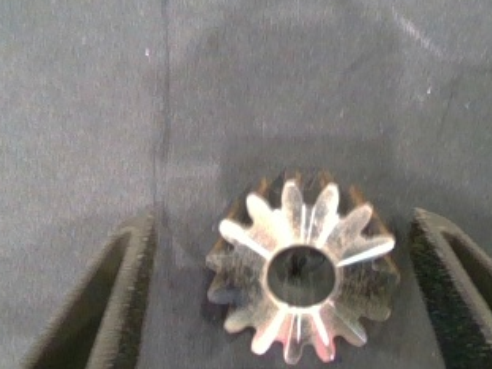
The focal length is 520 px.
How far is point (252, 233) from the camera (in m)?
0.111
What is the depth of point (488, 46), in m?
0.116
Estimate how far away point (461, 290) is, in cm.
9.2
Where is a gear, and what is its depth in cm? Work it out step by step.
Location: (307, 277)
Edges: (233, 210), (360, 322)
Apparent span = √((360 - 233)² + (322 - 210)²) = 169 px
Actual span ≈ 4.0 cm
Depth = focal length · actual span / apparent span = 520 · 4.0 / 169 = 12.3 cm
